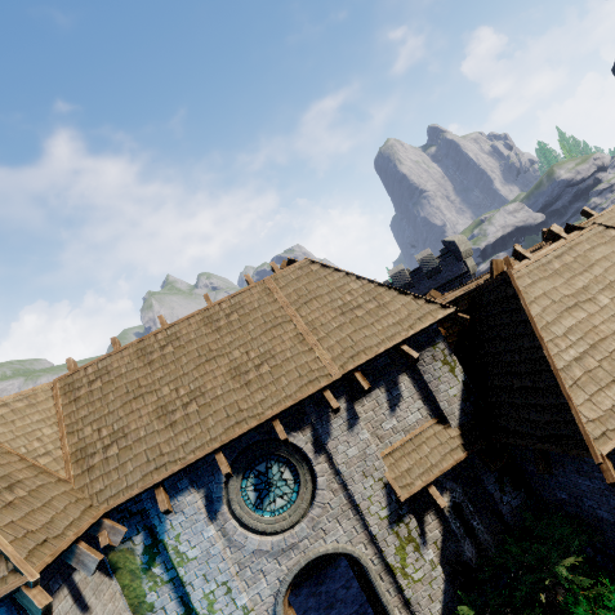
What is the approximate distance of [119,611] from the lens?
798 cm

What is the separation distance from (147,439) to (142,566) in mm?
2485

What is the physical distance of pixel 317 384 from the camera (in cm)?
930

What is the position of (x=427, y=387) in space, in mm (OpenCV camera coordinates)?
(2964, 1982, 10166)

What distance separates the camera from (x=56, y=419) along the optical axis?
31.4 ft

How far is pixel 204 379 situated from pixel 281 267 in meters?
4.42

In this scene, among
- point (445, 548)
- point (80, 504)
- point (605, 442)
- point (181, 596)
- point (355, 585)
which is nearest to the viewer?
point (605, 442)

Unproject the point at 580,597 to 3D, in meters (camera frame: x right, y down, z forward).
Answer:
(5.04, 5.35, 7.58)

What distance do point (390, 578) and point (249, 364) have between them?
18.6 feet

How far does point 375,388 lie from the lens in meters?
10.00

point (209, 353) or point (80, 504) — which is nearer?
point (80, 504)

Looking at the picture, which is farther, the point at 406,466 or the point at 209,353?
the point at 209,353

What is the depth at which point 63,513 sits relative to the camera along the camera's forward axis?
723 centimetres

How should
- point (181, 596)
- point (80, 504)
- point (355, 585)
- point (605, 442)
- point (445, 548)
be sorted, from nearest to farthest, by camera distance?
1. point (605, 442)
2. point (80, 504)
3. point (181, 596)
4. point (445, 548)
5. point (355, 585)

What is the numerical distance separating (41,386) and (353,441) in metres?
7.60

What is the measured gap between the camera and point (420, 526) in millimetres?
9538

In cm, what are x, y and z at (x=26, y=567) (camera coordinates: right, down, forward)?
(-355, 330, 530)

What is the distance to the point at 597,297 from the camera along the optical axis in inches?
349

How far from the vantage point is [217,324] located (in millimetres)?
10806

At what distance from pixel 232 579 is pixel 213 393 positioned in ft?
12.4

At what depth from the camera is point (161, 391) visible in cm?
970

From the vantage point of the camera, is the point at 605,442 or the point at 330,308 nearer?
the point at 605,442

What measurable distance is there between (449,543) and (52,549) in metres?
8.06
